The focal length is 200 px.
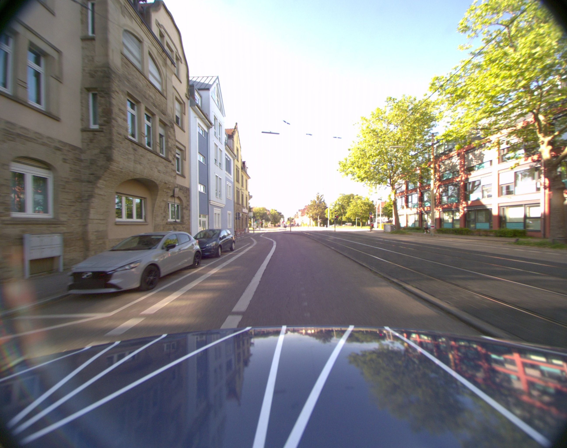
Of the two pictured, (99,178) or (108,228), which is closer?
(99,178)

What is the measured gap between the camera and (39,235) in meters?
6.39

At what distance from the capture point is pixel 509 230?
16978mm

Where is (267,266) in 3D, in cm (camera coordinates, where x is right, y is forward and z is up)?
(-68, 798, -163)

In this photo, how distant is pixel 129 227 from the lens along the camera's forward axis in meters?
9.73

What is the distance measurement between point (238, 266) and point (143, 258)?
3.82 metres

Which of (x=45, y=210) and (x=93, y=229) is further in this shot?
(x=93, y=229)

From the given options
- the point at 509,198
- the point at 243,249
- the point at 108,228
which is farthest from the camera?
the point at 509,198

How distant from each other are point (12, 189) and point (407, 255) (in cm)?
1442

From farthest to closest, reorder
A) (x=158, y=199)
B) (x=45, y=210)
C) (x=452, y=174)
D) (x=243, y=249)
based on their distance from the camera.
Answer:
1. (x=452, y=174)
2. (x=243, y=249)
3. (x=158, y=199)
4. (x=45, y=210)

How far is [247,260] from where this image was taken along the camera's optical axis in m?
9.62

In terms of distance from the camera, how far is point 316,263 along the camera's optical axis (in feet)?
27.1

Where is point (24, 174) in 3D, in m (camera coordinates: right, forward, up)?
(-8.17, 6.25, 1.61)

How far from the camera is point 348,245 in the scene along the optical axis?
42.9 ft

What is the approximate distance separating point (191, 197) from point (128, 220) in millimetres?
5302

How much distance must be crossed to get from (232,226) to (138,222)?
17391 millimetres

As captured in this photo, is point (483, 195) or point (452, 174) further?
point (452, 174)

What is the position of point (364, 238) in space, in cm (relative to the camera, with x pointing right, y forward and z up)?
(761, 1906, -114)

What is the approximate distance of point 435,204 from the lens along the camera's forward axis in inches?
891

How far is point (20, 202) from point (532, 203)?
103ft

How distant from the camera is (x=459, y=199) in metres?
24.2

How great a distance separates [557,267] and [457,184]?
2645 centimetres

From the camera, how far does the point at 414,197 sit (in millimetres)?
34724
